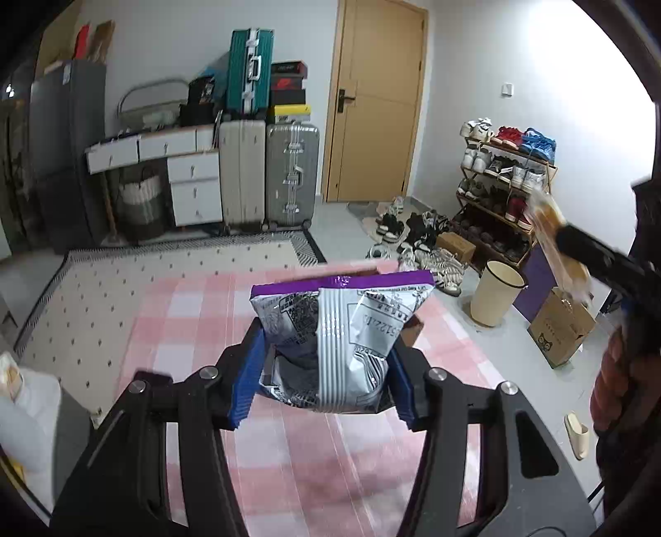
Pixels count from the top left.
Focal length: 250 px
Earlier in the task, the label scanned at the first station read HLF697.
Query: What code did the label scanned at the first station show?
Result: The label showed HLF697.
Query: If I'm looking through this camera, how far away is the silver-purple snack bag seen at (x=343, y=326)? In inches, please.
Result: 3.6 inches or so.
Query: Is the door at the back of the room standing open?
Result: No, the door is closed.
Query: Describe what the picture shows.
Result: A two-jawed gripper holds a shiny packaged item above a checked cloth, in a room with luggage, a desk and a rack full of shoes in the background.
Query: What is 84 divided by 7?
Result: 84 divided by 7 is 12.
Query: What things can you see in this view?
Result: There is a silver and purple bag held by a gripper, a pink checked cloth, suitcases, a white desk, a shoe rack, a bin, a cardboard box and a door.
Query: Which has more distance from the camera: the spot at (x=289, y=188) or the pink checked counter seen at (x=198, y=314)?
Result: The spot at (x=289, y=188) is the farther one.
